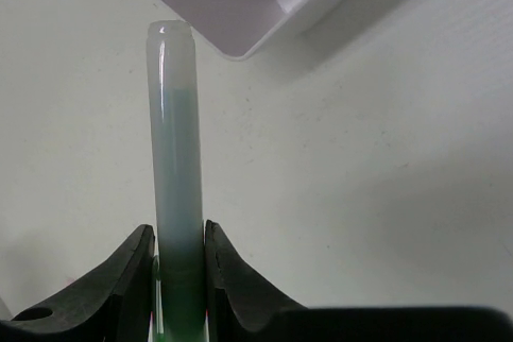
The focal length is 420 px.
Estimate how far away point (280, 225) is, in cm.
30.8
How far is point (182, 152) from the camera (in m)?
0.12
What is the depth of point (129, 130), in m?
0.36
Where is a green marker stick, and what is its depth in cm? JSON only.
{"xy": [170, 48], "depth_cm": 11.2}
